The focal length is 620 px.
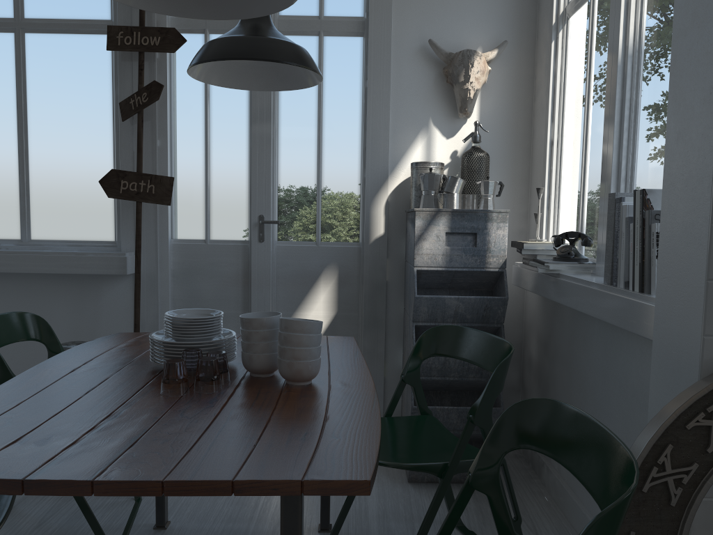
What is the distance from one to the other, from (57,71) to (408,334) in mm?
2765

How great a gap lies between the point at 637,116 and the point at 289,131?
84.0 inches

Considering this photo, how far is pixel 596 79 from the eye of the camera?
303 cm

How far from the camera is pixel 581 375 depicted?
298 cm

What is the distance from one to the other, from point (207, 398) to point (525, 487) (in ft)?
7.39

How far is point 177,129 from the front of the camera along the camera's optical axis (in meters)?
3.95

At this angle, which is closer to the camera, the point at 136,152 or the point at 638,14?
the point at 638,14

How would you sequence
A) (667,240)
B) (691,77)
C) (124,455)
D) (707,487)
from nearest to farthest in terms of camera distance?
(124,455) → (707,487) → (691,77) → (667,240)

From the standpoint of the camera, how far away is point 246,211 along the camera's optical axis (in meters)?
4.00

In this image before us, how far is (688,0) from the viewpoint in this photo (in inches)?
68.3

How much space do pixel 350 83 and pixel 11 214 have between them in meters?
2.35

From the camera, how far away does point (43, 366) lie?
84.3 inches

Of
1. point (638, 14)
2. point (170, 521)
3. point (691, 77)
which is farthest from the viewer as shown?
point (170, 521)

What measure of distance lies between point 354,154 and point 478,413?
2.21 metres

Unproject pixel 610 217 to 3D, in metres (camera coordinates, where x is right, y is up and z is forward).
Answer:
(0.96, 0.23, 2.32)

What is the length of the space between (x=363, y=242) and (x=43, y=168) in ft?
6.93

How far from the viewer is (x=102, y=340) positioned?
2.60 meters

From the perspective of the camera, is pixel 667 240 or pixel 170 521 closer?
pixel 667 240

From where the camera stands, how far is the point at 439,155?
391 centimetres

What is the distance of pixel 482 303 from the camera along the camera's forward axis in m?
3.28

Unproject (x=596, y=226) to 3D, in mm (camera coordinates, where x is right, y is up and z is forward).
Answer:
(1164, 255, 2995)

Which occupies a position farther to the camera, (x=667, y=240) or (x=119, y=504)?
(x=119, y=504)

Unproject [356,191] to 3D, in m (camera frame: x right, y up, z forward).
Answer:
(0.00, 0.56, 3.99)
